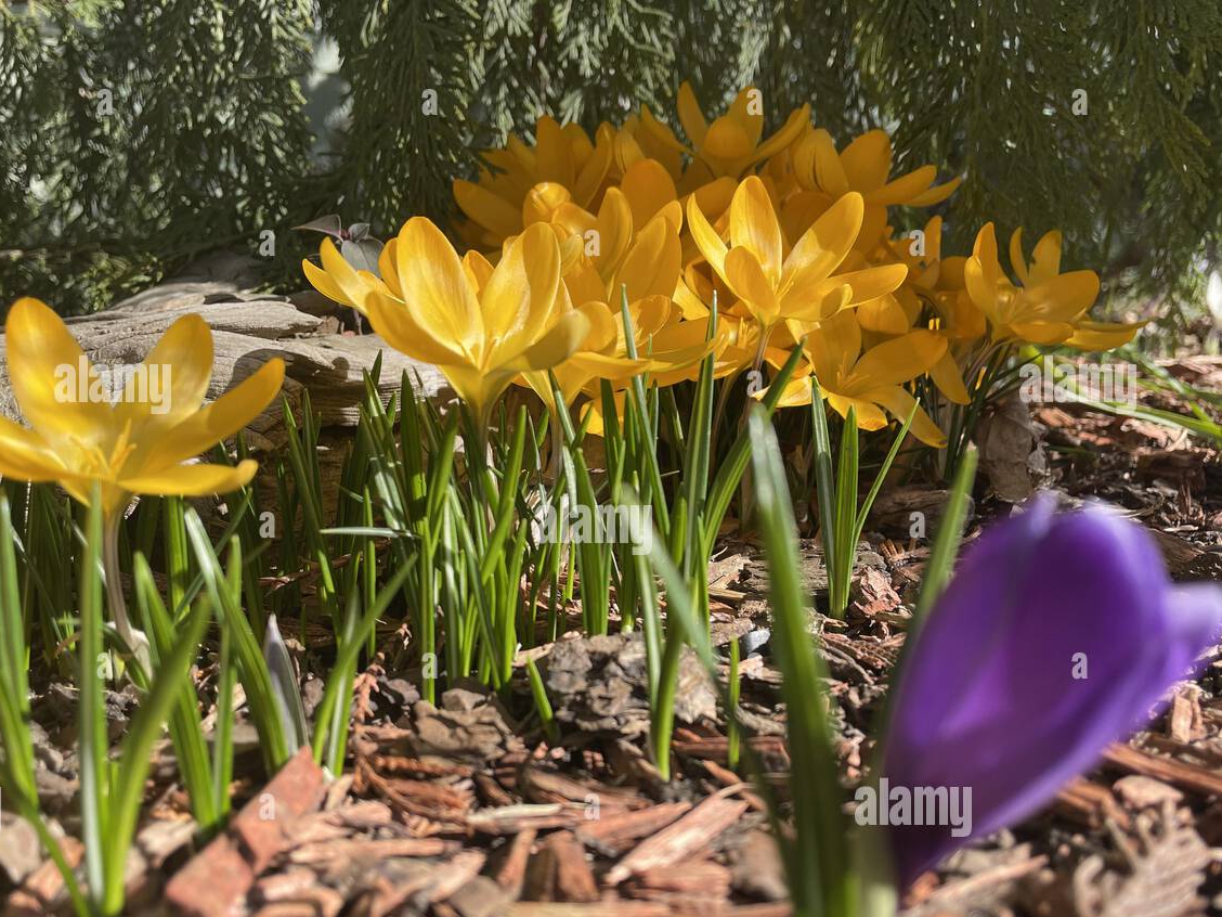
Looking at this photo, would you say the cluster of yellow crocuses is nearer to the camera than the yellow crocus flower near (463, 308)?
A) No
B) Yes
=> A
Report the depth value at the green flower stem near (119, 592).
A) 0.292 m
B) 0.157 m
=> A
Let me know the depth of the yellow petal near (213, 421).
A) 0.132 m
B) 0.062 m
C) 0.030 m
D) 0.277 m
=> D
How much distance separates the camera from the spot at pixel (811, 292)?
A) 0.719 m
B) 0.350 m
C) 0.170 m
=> B
